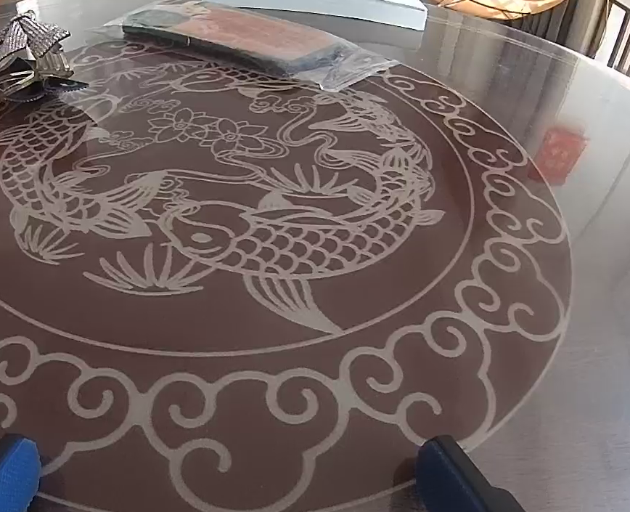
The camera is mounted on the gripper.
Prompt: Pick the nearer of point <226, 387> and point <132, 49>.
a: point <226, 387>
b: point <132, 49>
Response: a

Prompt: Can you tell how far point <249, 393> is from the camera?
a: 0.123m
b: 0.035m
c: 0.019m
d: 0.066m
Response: a

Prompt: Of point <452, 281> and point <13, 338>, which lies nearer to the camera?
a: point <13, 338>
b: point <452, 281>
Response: a

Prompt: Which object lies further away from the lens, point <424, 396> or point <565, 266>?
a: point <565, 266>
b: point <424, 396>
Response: a

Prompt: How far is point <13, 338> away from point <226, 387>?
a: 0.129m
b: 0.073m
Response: b

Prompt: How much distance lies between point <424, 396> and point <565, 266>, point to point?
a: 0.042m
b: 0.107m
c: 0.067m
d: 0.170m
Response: b

